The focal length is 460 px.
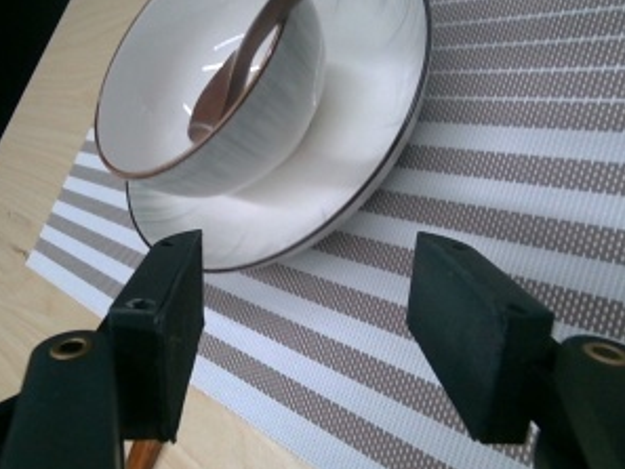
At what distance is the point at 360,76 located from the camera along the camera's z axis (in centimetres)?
22.5

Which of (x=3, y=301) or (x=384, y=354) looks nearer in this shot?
(x=384, y=354)

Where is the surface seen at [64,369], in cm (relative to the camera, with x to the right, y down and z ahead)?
(-3.4, 1.9, 6.0)

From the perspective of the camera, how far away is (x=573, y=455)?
0.067m

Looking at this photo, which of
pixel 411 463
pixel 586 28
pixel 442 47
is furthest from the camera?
pixel 442 47

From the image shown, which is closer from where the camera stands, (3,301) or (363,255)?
(363,255)

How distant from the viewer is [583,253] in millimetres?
159

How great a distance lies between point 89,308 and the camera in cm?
29.2

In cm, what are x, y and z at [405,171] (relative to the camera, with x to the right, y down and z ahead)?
(3.9, -2.7, 20.3)

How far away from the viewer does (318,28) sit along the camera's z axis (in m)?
0.186

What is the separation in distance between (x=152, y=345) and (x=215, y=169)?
115 millimetres

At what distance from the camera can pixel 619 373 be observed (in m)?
0.067

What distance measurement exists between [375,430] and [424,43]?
148 millimetres

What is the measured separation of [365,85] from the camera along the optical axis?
0.221m

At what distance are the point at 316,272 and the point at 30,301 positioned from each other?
25.8 centimetres

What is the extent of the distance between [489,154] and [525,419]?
128 mm

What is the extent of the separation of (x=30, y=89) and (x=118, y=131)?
376 mm

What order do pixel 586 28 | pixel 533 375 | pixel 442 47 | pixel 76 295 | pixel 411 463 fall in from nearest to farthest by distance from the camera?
pixel 533 375
pixel 411 463
pixel 586 28
pixel 442 47
pixel 76 295

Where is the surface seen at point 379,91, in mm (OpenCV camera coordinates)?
(30, -66, 215)

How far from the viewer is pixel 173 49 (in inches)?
9.04

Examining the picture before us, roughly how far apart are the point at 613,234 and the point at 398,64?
0.110 metres

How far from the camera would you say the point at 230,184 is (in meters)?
0.189
